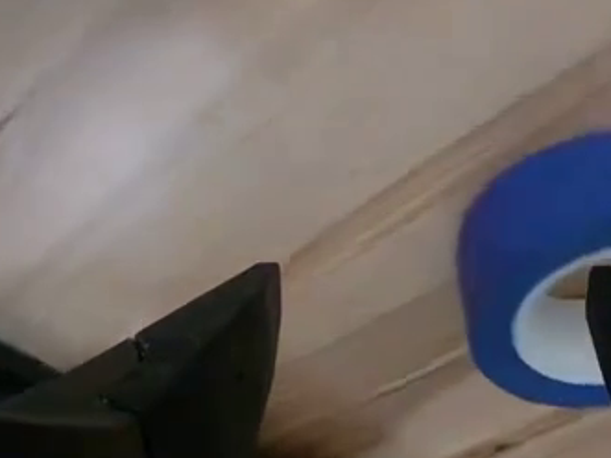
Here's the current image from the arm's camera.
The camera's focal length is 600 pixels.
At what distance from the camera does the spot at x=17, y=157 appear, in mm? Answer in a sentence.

Measured from the camera, the spot at x=17, y=157 is 136 millimeters away.

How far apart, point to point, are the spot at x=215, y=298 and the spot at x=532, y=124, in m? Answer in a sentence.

The distance from the spot at x=215, y=298 to the spot at x=532, y=124 is 0.076 meters.

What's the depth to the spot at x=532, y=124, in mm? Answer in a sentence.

The spot at x=532, y=124 is at a depth of 123 millimeters.

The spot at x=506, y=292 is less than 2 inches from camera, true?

no

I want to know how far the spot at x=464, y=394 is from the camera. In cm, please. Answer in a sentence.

The camera is separated from the spot at x=464, y=394 by 18.2 centimeters.

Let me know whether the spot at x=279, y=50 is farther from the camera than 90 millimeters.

yes

